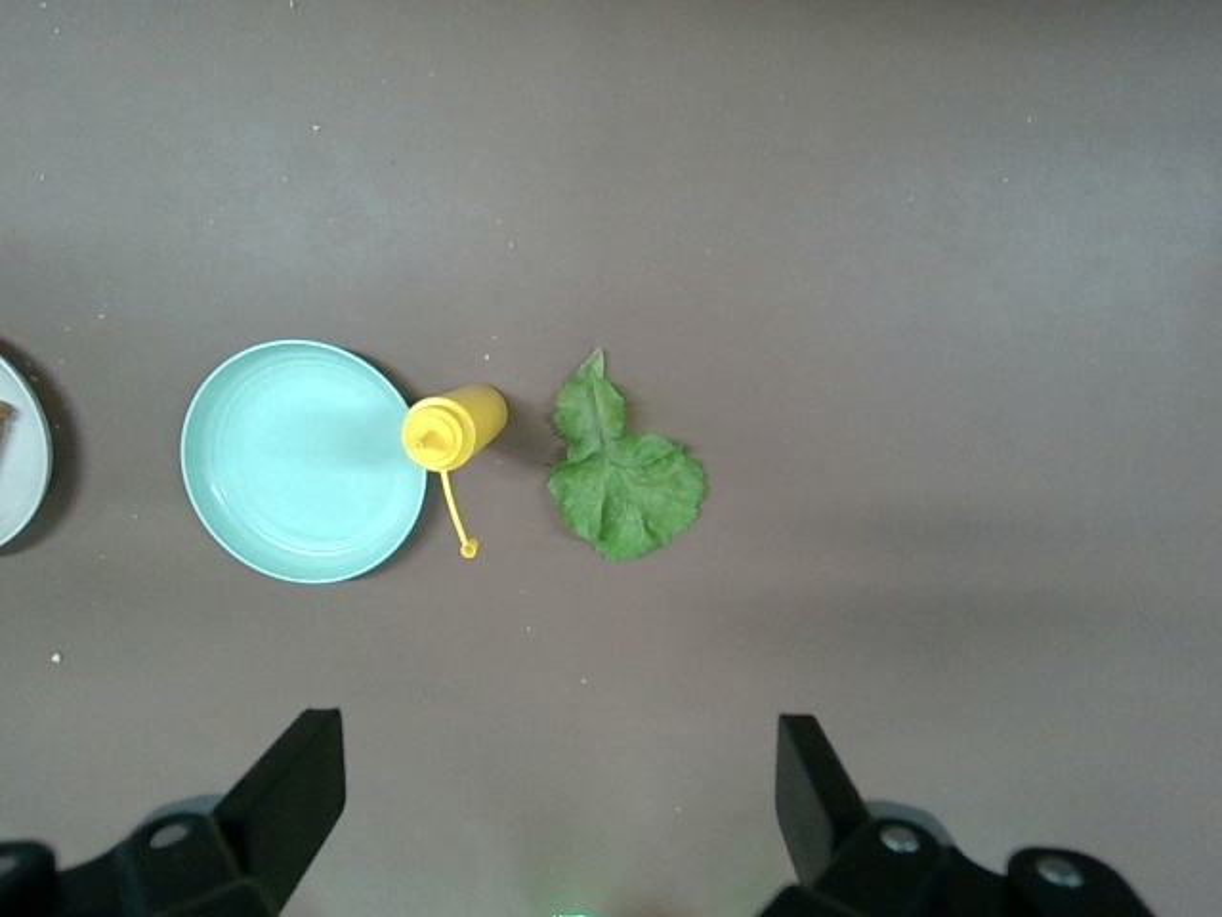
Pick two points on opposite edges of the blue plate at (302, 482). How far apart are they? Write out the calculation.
True span ≈ 19.6 cm
Edge pixels: (267, 345), (334, 580)
Span in pixels = √((334 - 267)² + (580 - 345)²) = 244 px
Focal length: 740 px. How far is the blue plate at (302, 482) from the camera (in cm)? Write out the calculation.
Depth = focal length · true span / span in pixels = 740 · 19.6 / 244 = 59.4 cm
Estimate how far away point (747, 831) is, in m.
0.67
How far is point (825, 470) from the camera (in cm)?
60.9
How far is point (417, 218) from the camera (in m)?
0.58
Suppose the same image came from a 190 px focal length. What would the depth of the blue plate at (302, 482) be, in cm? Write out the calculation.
Depth = focal length · true span / span in pixels = 190 · 19.6 / 244 = 15.3 cm
